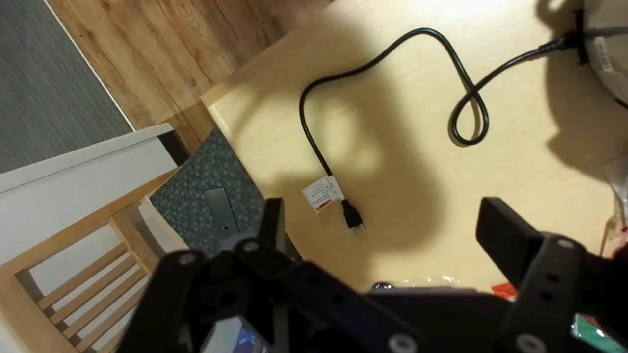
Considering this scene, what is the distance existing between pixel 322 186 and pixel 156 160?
0.98m

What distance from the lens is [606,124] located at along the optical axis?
1.588ft

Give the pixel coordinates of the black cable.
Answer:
[343, 74]

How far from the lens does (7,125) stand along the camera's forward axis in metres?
1.71

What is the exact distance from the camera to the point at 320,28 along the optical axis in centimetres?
53.1

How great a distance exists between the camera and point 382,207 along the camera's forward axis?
1.961 ft

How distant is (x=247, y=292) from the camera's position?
4.52 inches

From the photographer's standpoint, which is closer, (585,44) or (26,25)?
(585,44)

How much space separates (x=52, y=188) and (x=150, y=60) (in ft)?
2.26

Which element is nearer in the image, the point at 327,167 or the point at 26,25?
the point at 327,167

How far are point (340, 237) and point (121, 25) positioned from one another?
1331mm

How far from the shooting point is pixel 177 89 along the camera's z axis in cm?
146.6

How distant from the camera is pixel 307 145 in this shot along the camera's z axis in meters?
0.59

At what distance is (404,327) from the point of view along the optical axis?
73 millimetres

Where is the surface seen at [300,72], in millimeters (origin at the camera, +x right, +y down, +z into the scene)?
(-25, -163, 559)

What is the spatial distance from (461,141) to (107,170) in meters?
1.09

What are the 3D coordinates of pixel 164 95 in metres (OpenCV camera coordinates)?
(-0.630, -0.339, 1.490)

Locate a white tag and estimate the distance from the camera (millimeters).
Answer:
(320, 193), 617 millimeters

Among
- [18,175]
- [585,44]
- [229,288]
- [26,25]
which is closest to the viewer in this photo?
[229,288]
